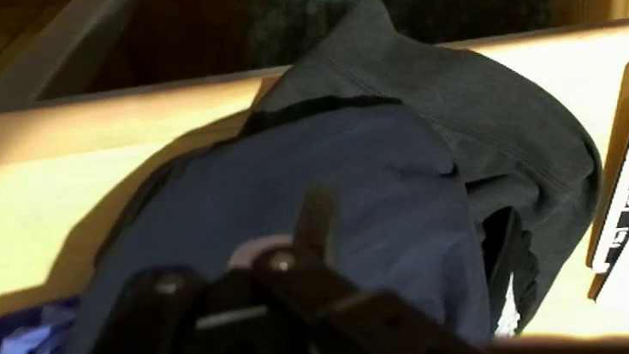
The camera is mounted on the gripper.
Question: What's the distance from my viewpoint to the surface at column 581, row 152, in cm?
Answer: It's about 47.6 cm away.

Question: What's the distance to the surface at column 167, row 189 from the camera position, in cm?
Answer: That's 39.1 cm.

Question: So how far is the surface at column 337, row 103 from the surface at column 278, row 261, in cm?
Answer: About 30.7 cm.

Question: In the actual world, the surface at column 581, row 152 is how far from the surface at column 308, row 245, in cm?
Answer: Close to 40.9 cm.

